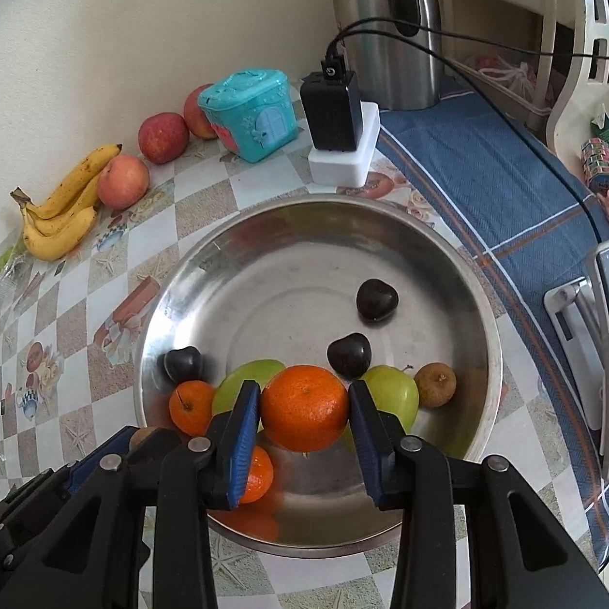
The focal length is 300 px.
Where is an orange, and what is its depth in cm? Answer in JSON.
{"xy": [303, 404], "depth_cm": 10.8}
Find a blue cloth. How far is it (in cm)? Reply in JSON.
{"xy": [526, 232], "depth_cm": 19.0}
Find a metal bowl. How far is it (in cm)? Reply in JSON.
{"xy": [271, 284], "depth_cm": 22.3}
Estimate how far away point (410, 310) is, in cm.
18.9
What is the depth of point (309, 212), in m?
0.210
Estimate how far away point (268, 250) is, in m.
0.227
